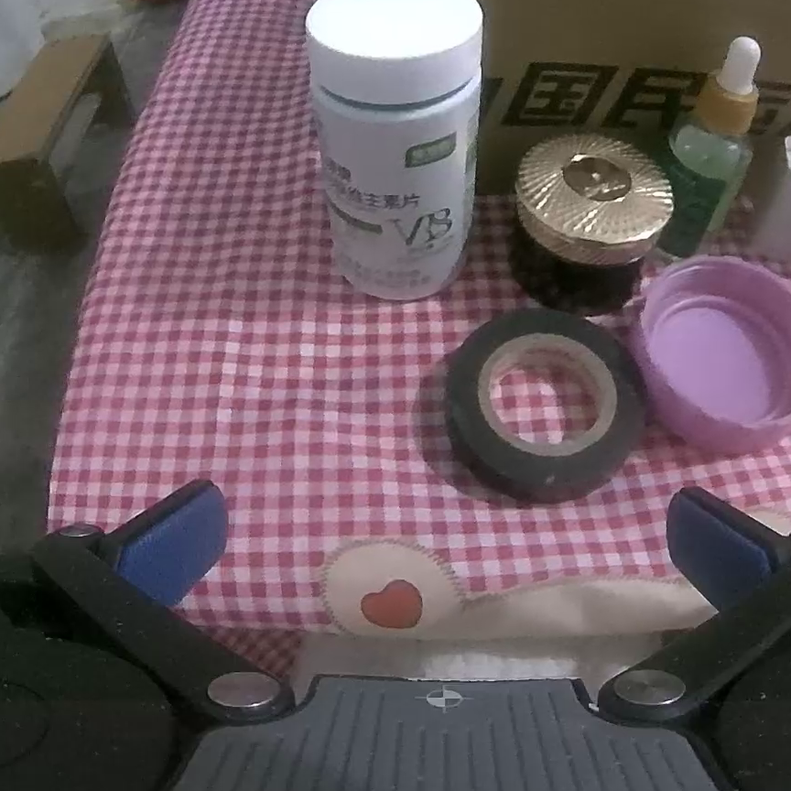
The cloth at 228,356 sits 0.239 m from the camera.
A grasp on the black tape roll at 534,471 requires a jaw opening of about 0.064 m.
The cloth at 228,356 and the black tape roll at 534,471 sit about 0.116 m from each other.
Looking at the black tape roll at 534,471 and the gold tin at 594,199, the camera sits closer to the black tape roll.
